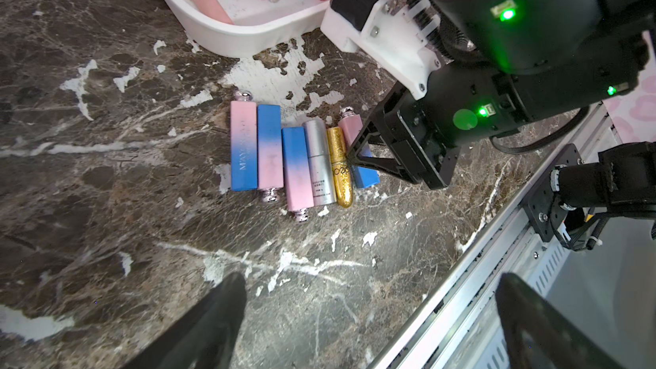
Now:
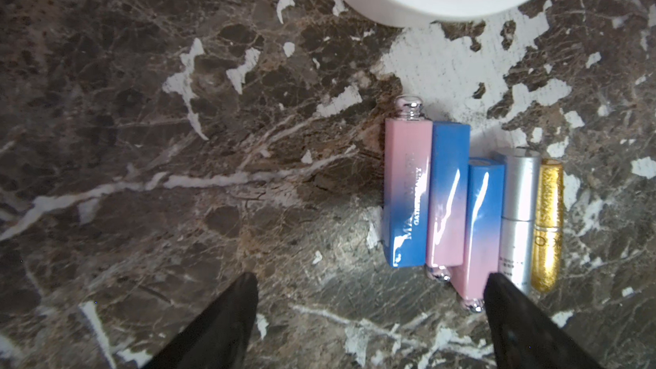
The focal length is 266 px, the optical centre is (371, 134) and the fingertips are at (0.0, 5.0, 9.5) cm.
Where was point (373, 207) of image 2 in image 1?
[223, 164]
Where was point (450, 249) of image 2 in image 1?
[274, 175]
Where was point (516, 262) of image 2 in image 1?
[320, 181]
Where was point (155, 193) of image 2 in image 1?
[39, 157]
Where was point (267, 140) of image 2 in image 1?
[141, 120]
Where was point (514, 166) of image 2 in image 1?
[309, 125]
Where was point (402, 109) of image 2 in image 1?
[238, 97]
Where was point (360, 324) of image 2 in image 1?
[216, 254]
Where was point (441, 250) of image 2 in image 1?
[267, 176]
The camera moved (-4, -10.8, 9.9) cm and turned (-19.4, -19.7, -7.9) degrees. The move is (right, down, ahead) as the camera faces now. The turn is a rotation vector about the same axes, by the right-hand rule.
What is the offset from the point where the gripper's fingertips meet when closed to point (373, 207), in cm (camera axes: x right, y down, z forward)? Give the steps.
Match in image 1: (223, 164)
Lens distortion: small
Without the rotation = (223, 164) rotated by (19.4, 19.7, 7.9) degrees = (329, 61)
Shift in y = 61 - 207 = -146 px
Pixels from centre = 61 - 134 = -73 px
Depth = (focal length * move down - pixels from centre * move ahead) / shift = (266 * (-10.8) - (-73) * 9.9) / (-146) = (-2872.8 - (-722.7)) / (-146) = -2150.1 / (-146) = 14.7 cm
Right of the camera ≈ 0.1 cm
Down from the camera ≈ 3.8 cm
From the fingertips = (right, down, depth) - fingertips = (0.1, 3.8, 14.7) - (0.0, 5.0, 9.5) = (0.1, -1.2, 5.2) cm
Between the fingers? no
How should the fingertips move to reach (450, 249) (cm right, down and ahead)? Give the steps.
Match in image 1: (274, 175)
Lens distortion: small
Without the rotation = (274, 175) rotated by (19.4, 19.7, 7.9) degrees = (371, 77)
Shift in y = 77 - 249 = -172 px
Pixels from centre = 77 - 134 = -57 px
Depth = (focal length * move down - pixels from centre * move ahead) / shift = (266 * (-10.8) - (-57) * 9.9) / (-172) = (-2872.8 - (-564.3)) / (-172) = -2308.5 / (-172) = 13.4 cm
Right of the camera ≈ 4.0 cm
Down from the camera ≈ 5.4 cm
From the fingertips = (right, down, depth) - fingertips = (4.0, 5.4, 13.4) - (0.0, 5.0, 9.5) = (4.0, 0.4, 3.9) cm
Between the fingers? no
